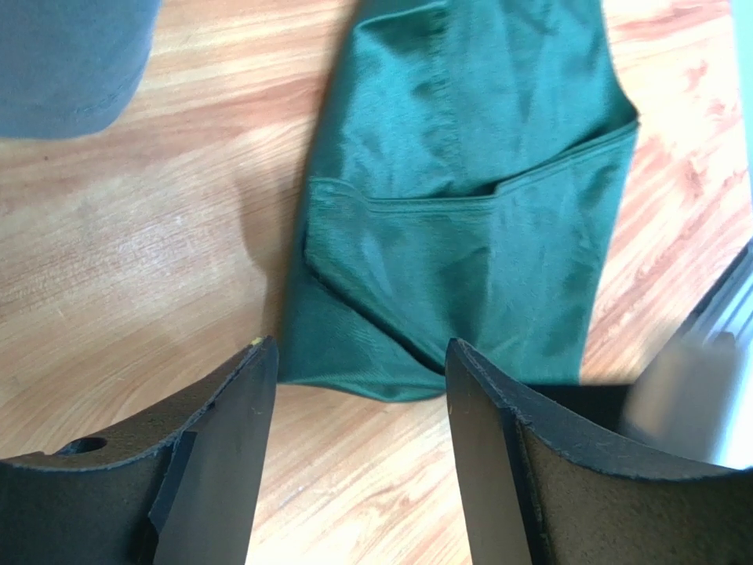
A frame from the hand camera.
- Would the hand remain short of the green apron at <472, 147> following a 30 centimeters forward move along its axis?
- no
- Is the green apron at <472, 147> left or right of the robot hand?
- right
